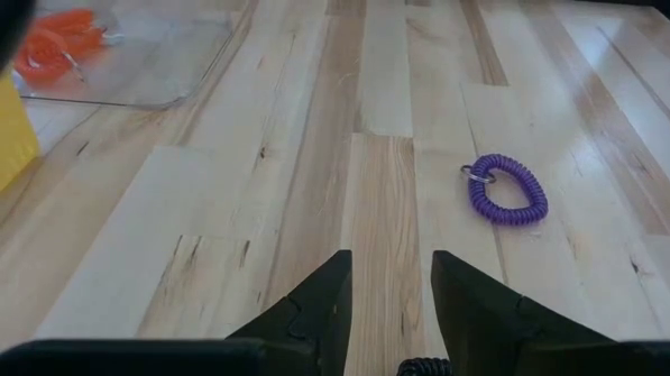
You point straight at the yellow tray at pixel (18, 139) after moving 0.211 m to the left and 0.020 m up.
For the arm to point straight at the black coil, its up/down shift in the gripper's own frame is 0.058 m down.
The black coil is positioned to the gripper's right.
The fingertips would draw even with the purple spring keychain at pixel (520, 217) after a forward move of 0.098 m.
In the pointing direction, the distance still to close between the jaws and the yellow tray is 0.113 m.
For the fingers to line up with the orange-red coiled keychain at pixel (63, 39), the hand should shift 0.254 m to the left.
Compared with the fingertips, the purple spring keychain at pixel (520, 217) sits off to the side by 0.081 m to the right.
Along the gripper's pointing direction, the orange-red coiled keychain at pixel (63, 39) lies ahead of the fingertips by 0.225 m.
